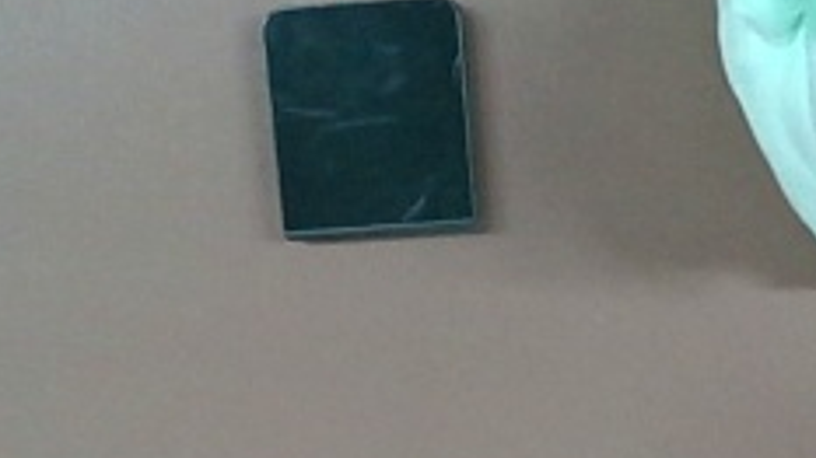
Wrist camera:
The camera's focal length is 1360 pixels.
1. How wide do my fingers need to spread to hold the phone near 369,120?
0.076m
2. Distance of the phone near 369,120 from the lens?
0.498m
